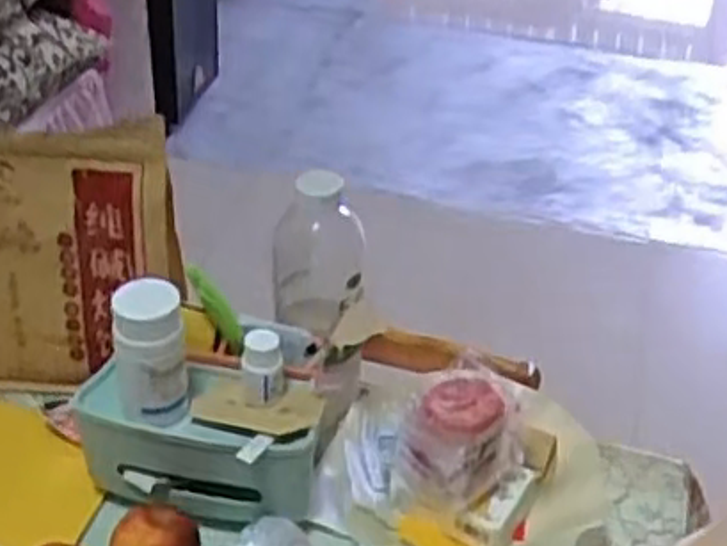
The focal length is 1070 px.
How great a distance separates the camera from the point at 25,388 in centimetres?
101.7

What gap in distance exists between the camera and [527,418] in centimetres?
88.4

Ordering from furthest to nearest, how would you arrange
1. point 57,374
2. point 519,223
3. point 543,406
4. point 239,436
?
point 519,223 > point 57,374 > point 543,406 > point 239,436

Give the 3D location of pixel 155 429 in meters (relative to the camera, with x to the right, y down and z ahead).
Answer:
(-0.163, 0.123, 0.834)

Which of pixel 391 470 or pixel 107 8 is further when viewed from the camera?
pixel 107 8

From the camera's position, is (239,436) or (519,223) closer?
(239,436)

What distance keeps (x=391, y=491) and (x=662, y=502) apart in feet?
0.809

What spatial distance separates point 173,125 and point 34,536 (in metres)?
1.162

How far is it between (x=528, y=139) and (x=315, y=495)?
173.3 centimetres

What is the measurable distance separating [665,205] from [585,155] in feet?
0.863

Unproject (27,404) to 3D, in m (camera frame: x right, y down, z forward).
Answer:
(-0.322, 0.126, 1.015)

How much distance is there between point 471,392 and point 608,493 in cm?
18.2

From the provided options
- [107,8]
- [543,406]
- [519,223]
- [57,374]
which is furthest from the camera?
[519,223]

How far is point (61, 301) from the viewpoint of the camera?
0.963 meters

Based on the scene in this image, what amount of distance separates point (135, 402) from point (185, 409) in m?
0.040

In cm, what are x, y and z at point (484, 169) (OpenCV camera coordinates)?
(25.6, -21.8, 228.3)

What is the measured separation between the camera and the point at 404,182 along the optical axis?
215.5cm

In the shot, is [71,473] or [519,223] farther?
[519,223]

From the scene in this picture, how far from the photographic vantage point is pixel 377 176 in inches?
87.97

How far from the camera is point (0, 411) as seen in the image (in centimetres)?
102.2

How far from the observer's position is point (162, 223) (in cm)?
90.8

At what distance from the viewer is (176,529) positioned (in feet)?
2.768

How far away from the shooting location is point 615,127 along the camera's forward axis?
2.565 meters
